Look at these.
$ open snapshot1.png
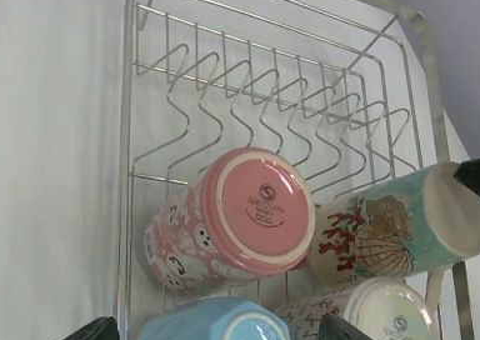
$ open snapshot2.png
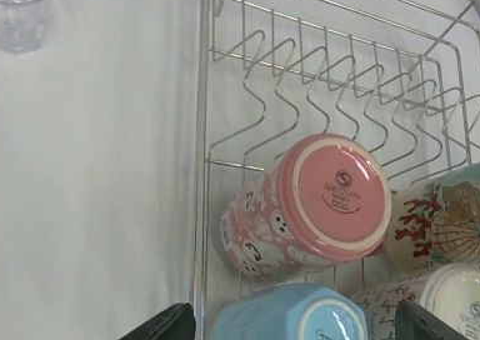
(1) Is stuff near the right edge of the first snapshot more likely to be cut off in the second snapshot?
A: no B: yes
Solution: B
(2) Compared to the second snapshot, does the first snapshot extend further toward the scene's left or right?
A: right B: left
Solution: A
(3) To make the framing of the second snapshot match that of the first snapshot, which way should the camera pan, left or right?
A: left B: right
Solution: B
